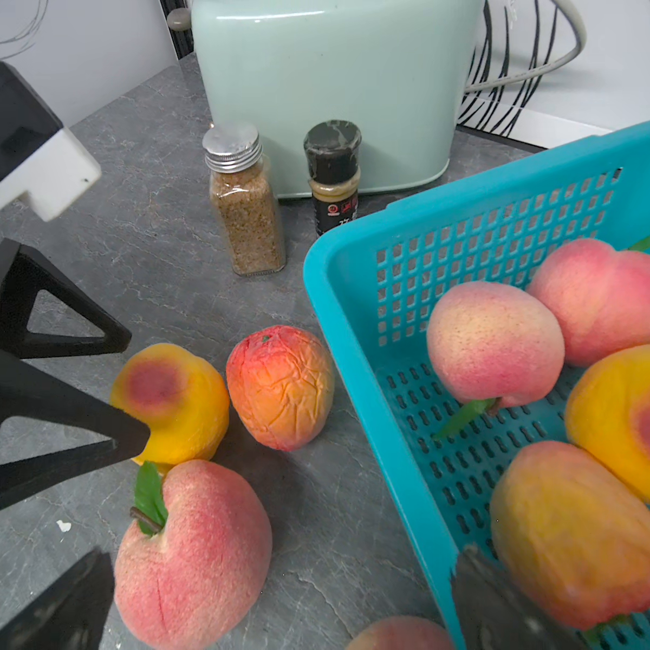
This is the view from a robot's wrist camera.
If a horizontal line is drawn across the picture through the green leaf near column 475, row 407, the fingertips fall below it.
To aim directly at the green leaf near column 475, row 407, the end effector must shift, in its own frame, down.
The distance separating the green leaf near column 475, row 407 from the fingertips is 16 cm.
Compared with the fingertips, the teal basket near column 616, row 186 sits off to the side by 22 cm to the right.
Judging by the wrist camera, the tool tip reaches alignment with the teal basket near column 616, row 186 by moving up.
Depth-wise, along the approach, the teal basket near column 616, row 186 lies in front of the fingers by 19 cm.
